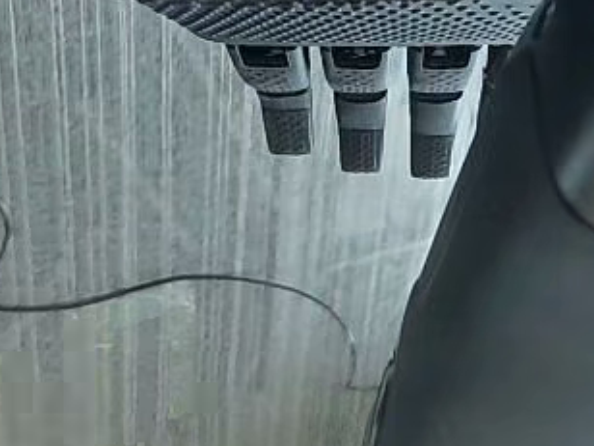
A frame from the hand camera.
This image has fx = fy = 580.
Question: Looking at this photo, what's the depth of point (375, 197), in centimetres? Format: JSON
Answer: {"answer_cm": 96.1}

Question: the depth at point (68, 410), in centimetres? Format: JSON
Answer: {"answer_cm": 79.9}

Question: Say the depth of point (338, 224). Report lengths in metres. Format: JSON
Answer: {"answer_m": 0.937}

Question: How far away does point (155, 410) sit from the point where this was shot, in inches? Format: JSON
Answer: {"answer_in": 34.5}

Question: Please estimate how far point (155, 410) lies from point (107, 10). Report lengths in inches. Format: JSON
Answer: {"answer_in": 21.1}

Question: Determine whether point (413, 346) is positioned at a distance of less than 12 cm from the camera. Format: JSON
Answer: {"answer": true}

